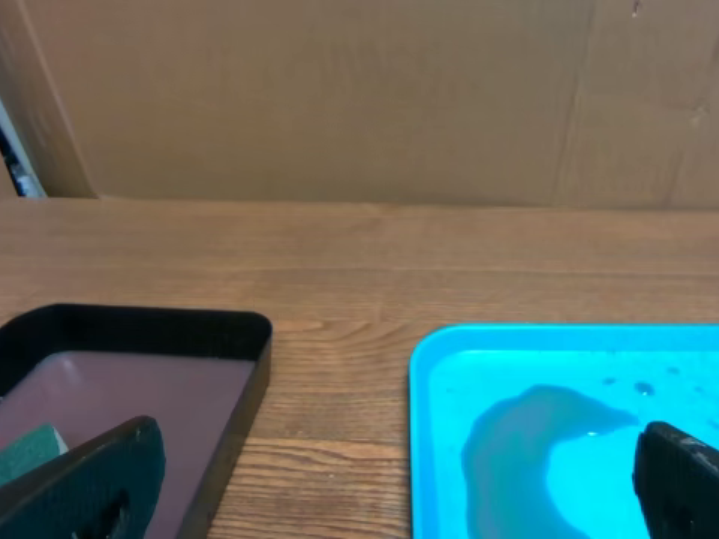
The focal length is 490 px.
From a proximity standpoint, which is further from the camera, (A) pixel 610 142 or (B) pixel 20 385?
(A) pixel 610 142

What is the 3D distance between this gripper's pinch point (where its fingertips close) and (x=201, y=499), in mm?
185

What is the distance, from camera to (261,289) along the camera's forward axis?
17.95 inches

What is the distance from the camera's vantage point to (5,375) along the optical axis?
34.4 cm

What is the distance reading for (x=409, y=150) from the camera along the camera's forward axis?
1.914ft

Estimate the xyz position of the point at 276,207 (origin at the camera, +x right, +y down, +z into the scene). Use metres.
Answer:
(-0.102, -0.078, 0.622)

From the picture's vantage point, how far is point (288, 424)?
12.36 inches

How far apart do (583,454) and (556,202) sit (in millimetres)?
386

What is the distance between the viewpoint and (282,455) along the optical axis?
0.293 m

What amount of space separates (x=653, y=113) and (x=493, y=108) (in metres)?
0.180

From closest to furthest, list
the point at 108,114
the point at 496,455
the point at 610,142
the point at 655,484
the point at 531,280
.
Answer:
the point at 655,484
the point at 496,455
the point at 531,280
the point at 610,142
the point at 108,114

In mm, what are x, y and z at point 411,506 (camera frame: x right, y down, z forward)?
(28, 128, 259)

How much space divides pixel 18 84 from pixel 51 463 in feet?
2.306

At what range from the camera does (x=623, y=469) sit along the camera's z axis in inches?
10.47

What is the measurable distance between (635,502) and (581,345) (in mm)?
127

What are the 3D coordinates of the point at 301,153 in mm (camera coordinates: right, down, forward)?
(-70, -143, 608)

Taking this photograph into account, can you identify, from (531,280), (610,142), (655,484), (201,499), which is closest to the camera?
(655,484)

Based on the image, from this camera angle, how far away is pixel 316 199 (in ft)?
2.098

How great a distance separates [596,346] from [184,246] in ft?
1.374

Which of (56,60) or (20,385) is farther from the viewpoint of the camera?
(56,60)

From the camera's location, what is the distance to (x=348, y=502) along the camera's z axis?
26.4cm

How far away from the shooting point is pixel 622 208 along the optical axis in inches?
22.85

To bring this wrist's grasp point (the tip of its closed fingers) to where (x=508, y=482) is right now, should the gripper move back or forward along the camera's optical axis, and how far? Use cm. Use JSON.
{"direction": "forward", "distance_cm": 17.0}

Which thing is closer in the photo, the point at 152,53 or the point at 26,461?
the point at 26,461

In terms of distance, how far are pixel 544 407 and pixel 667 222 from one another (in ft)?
1.214

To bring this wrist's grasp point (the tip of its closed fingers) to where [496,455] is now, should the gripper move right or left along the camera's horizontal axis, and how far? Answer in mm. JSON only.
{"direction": "right", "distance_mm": 74}

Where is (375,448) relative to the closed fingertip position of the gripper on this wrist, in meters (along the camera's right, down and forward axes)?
(0.003, 0.074, 0.198)
